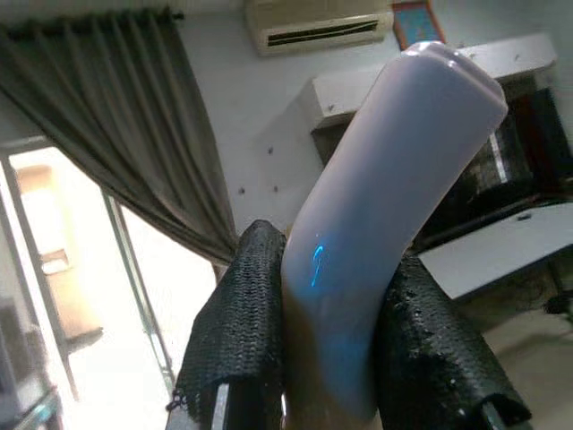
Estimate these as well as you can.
1. I want to know how far pixel 397,321 is from the camera.
The camera is separated from pixel 397,321 by 6.1cm.
2. From the camera, how far is pixel 426,149?
The distance from the camera to pixel 426,149 is 6.4cm.
3. I want to know how far pixel 355,198 is from the camera.
The estimated depth of pixel 355,198 from the camera is 6.6cm.
4. depth of pixel 427,210
Relative to the camera, pixel 427,210 sits at a depth of 7.3cm.
5. Judge whether pixel 381,236 lies more than 10cm away from the camera.
no
6. What depth would a depth sensor at the camera report for pixel 343,325?
Pixel 343,325 has a depth from the camera of 6.7cm.
7. Tell me the distance from the camera to pixel 375,120.
The range from the camera to pixel 375,120 is 6.7cm.
